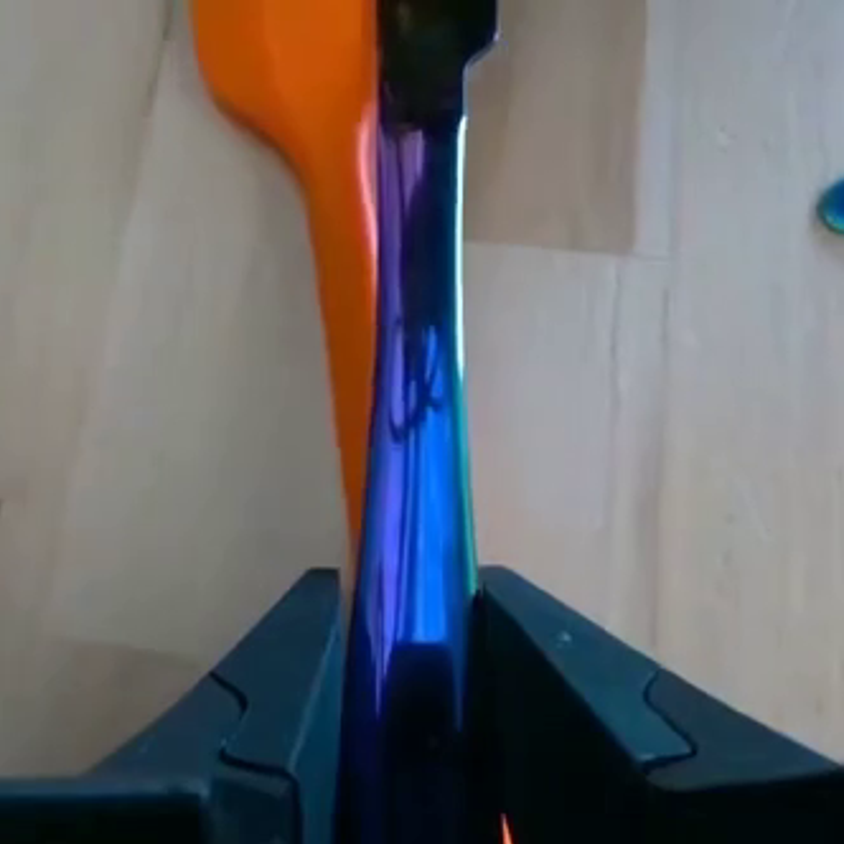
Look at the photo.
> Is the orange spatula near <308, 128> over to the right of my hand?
no
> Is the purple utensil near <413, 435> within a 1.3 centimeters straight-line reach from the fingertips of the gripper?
no
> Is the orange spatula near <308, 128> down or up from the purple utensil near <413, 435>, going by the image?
up
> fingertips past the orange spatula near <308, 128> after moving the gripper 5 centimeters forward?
yes
